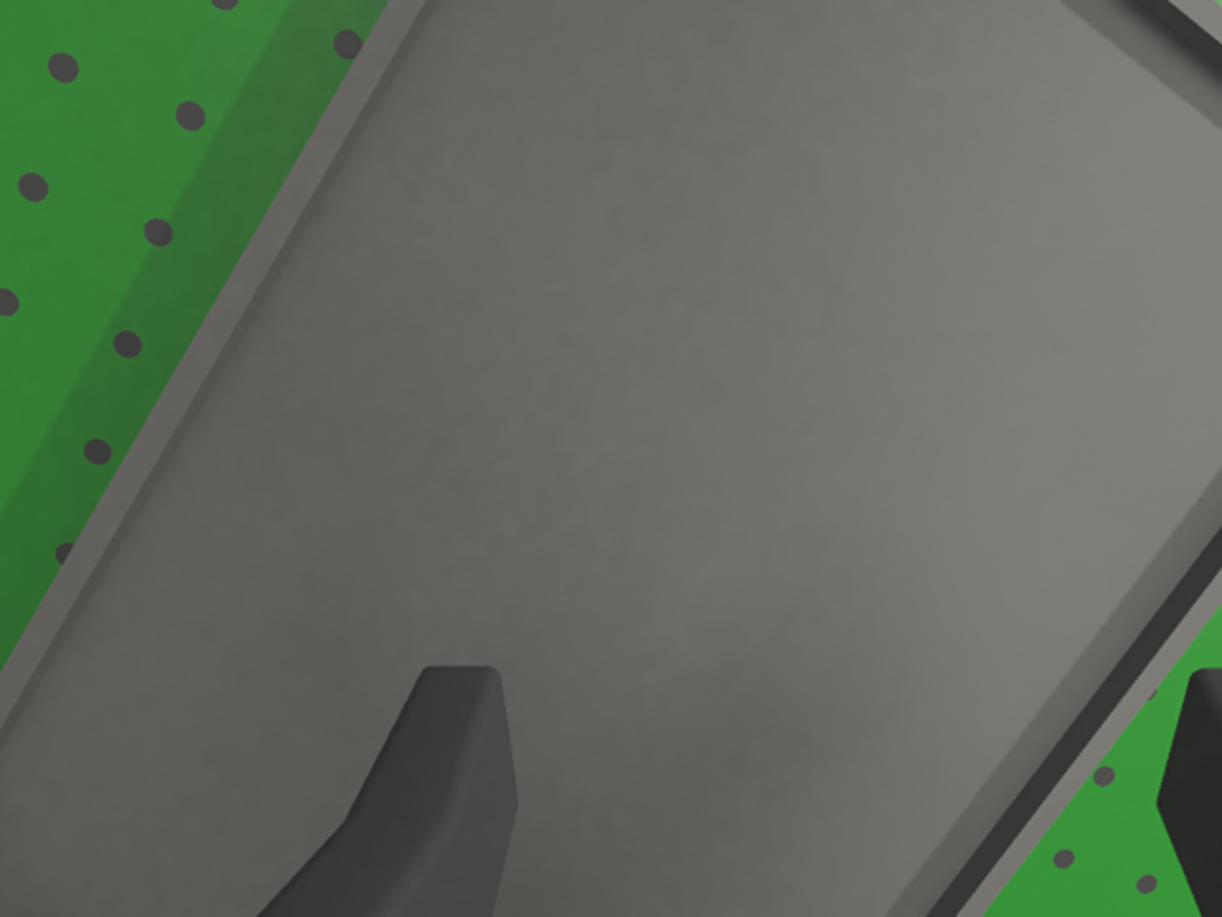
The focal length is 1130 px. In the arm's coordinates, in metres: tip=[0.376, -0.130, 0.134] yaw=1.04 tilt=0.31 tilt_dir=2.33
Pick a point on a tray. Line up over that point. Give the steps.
Tray: pixel (711, 451)
Spot straight below the gripper: (756, 492)
Gap right in the picture ≈ -0.008 m
Gap up in the picture ≈ 0.008 m
Picture right, in the arm's axes = (cos(yaw), sin(yaw)) = (cos(1.04), sin(1.04)) = (0.506, 0.862)
Picture up, in the arm's axes = (-sin(yaw), cos(yaw)) = (-0.862, 0.506)
Move = gap right × picture right + gap up × picture up = -0.008 × (0.506, 0.862) + 0.008 × (-0.862, 0.506) = (-0.011, -0.003) m
Goal = tip + move = (0.376, -0.130) + (-0.011, -0.003) = (0.365, -0.133) m
Distance to move = √((-0.011)² + (-0.003)²) = 0.011 m
Lined up before moving (within 0.02 m)? 0.011 < 0.02, so yes
